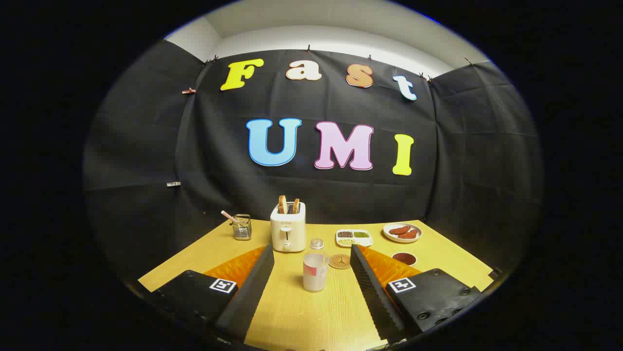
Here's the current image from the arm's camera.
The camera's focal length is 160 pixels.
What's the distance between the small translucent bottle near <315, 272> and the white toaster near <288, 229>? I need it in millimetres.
222 mm
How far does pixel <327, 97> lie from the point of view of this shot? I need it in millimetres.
856 mm
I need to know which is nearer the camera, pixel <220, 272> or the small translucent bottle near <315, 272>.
pixel <220, 272>
